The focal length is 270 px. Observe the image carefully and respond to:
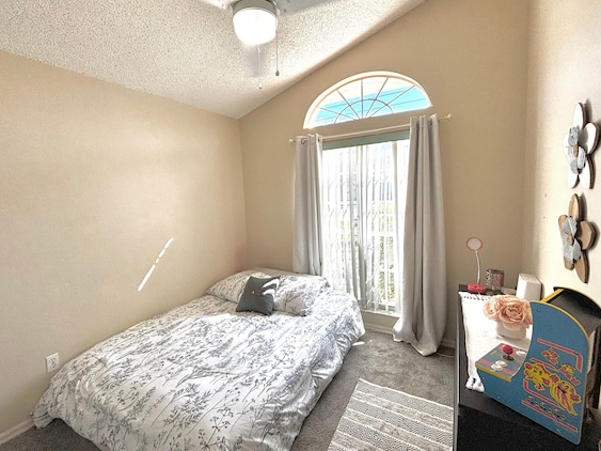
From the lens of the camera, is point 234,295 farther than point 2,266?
Yes

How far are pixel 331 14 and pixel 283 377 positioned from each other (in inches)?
101

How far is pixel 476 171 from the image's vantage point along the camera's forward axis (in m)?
2.23

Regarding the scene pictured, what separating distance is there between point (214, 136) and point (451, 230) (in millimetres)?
2611

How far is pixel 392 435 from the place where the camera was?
1.66 meters

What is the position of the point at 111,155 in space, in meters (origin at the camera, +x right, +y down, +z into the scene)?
(-1.52, -0.57, 2.11)

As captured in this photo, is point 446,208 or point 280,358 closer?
point 280,358

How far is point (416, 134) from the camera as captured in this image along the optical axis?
2292 mm

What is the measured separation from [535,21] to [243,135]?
2769mm

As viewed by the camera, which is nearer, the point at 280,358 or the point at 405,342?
the point at 280,358

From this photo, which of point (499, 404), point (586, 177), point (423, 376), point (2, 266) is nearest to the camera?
point (499, 404)

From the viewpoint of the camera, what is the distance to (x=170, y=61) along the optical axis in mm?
2037

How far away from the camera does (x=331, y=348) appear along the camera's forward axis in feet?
7.00

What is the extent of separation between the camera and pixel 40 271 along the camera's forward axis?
177 centimetres

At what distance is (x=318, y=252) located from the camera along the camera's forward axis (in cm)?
289

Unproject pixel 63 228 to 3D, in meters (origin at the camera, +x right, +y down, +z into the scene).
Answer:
(-1.67, 0.01, 1.86)

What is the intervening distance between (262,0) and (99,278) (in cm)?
220

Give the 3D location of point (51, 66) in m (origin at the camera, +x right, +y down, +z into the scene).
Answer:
(-1.70, -1.09, 1.76)

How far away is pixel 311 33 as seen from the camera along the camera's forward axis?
213 cm

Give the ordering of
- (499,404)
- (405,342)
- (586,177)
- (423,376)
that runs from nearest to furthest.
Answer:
(499,404) → (586,177) → (423,376) → (405,342)

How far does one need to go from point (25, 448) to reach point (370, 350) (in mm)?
2479

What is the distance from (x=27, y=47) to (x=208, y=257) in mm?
2115

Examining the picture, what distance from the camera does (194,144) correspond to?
2762 millimetres
